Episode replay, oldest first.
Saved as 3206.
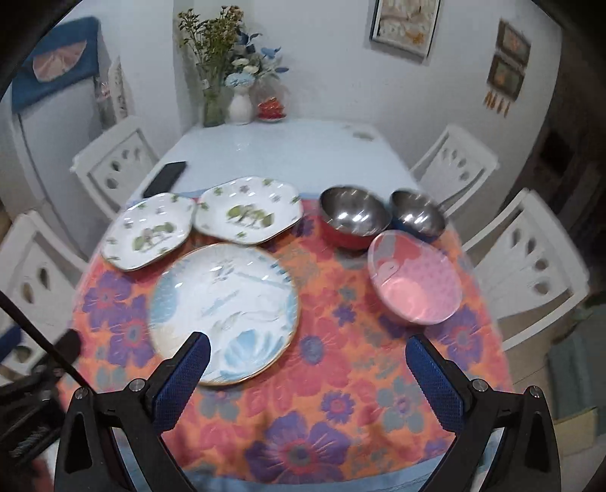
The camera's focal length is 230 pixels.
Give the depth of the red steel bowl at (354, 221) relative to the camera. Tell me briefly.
Close to 399 mm.
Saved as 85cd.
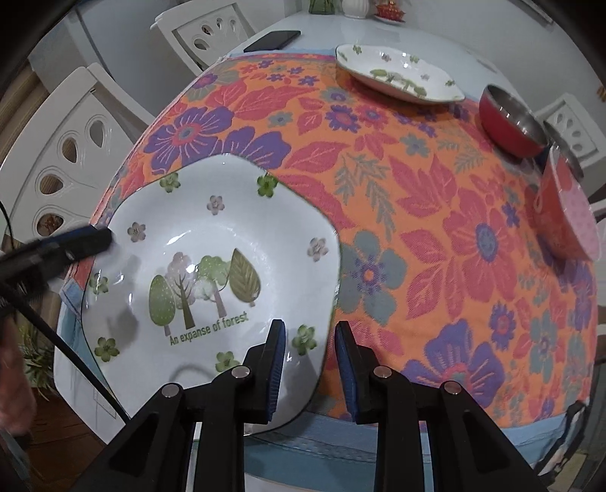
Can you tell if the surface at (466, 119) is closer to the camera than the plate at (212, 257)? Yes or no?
No.
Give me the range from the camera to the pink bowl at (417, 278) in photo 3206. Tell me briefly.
342 mm or so.
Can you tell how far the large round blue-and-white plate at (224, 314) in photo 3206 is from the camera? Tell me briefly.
Maybe 289 mm.
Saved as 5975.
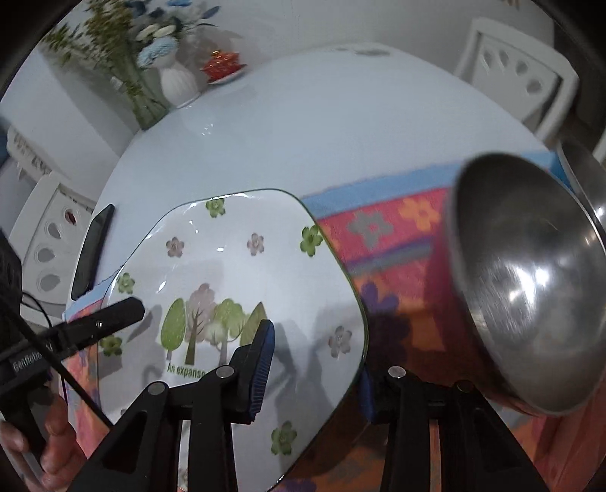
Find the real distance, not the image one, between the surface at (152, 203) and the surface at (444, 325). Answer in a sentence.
It comes to 333 mm.
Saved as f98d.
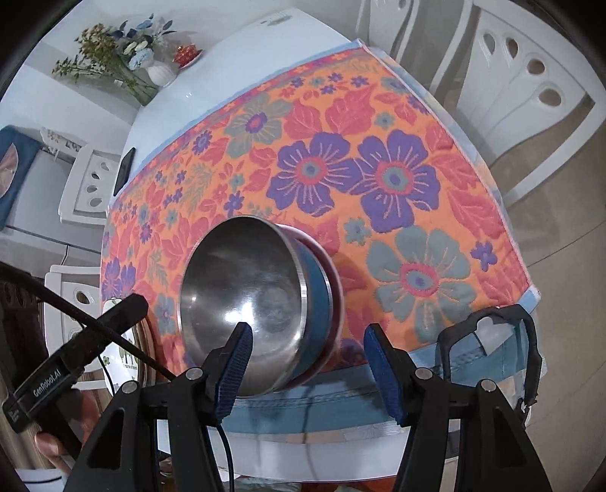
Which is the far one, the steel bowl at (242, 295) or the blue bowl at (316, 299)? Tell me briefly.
Probably the steel bowl.
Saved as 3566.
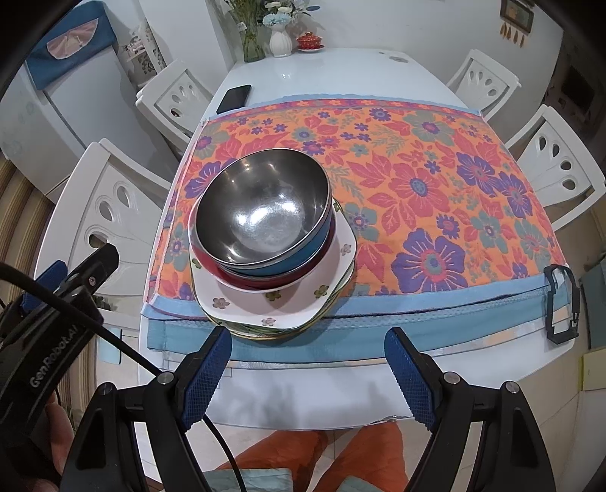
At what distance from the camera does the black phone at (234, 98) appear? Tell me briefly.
Maybe 500 mm.
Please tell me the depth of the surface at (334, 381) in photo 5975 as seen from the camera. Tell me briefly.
94 mm, roughly.
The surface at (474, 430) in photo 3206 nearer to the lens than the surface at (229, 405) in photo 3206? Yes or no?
Yes.
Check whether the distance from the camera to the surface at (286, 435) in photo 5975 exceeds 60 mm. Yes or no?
Yes.
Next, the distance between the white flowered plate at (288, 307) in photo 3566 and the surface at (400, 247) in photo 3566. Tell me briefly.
Somewhere around 165 mm.
